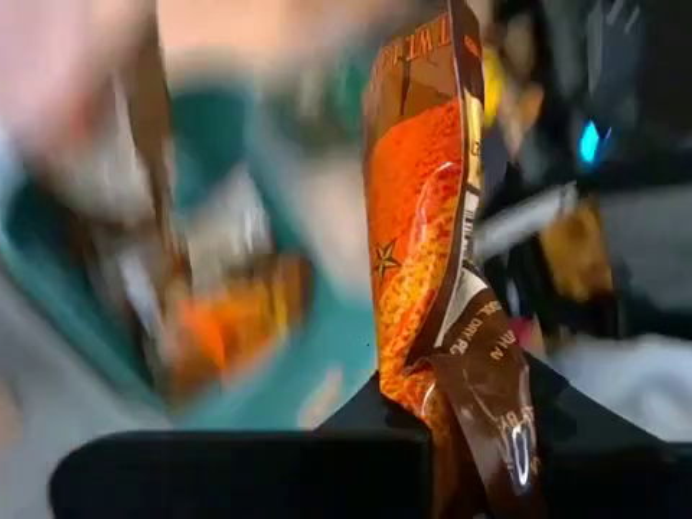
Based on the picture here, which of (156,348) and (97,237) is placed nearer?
(97,237)

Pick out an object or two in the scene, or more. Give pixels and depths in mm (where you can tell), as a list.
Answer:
- teal tray (241, 389)
- flat orange-brown packet (428, 216): 77 mm

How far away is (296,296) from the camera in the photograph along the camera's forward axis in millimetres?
315

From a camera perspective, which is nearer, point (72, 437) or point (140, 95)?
point (140, 95)

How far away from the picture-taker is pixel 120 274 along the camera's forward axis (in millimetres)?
245

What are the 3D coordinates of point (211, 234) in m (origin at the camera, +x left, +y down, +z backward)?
(0.079, -0.015, -0.287)

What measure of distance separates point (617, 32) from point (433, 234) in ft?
3.678

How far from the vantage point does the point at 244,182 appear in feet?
0.960

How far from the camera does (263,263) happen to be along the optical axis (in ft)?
1.011

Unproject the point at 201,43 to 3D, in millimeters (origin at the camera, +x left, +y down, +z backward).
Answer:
(99, -149, -336)

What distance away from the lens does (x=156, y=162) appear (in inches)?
8.73

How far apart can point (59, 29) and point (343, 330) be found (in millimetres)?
241

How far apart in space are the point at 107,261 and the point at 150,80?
3.54 inches

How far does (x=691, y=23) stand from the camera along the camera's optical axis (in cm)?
197.8

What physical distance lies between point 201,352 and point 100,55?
0.592ft

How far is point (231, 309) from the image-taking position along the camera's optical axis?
0.292 metres

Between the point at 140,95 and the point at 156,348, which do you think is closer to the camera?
the point at 140,95

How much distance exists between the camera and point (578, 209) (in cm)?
60.2
